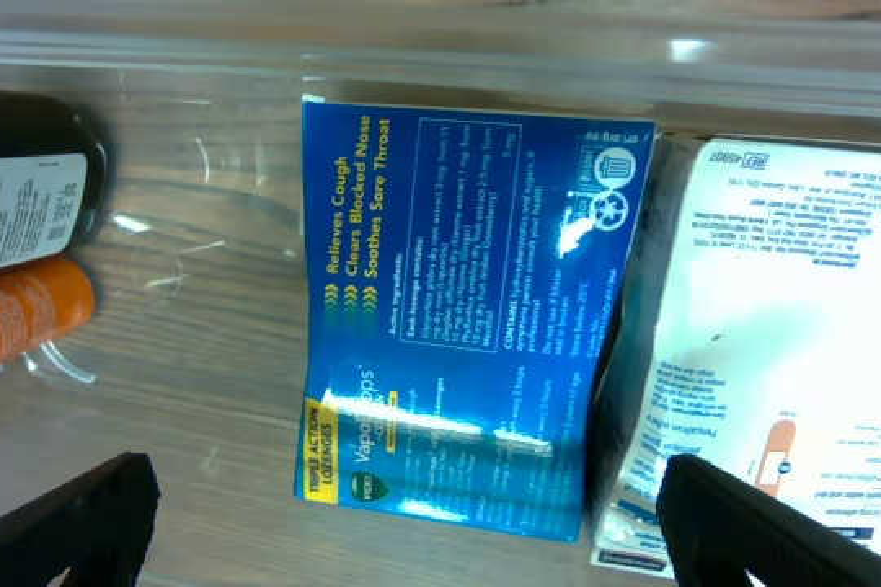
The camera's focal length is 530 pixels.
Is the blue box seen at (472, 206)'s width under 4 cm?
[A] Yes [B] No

B

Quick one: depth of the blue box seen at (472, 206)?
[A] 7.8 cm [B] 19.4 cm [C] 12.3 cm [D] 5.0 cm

C

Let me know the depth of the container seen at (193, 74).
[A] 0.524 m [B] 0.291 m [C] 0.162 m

C

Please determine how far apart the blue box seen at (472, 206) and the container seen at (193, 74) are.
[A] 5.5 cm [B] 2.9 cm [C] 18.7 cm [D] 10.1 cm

D

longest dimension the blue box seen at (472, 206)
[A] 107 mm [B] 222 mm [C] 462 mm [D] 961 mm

A

